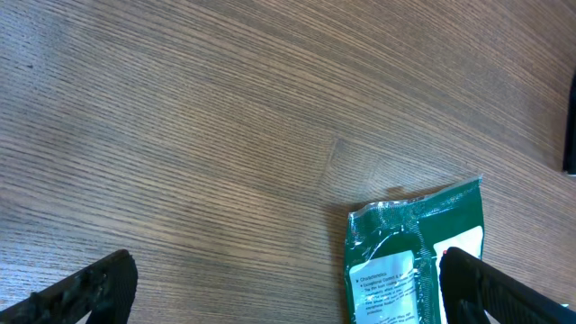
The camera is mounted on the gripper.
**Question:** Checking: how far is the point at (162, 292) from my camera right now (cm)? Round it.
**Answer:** 17

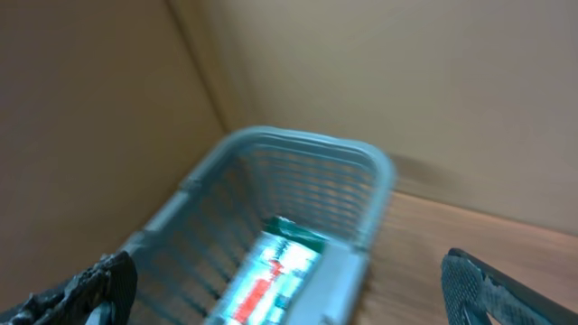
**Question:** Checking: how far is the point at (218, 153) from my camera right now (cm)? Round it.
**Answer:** 50

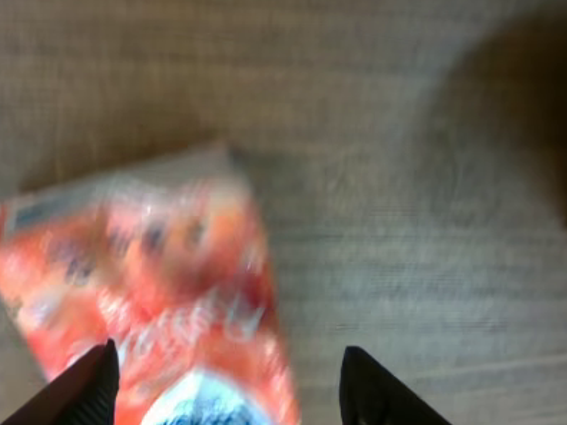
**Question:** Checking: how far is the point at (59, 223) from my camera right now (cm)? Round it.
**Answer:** 8

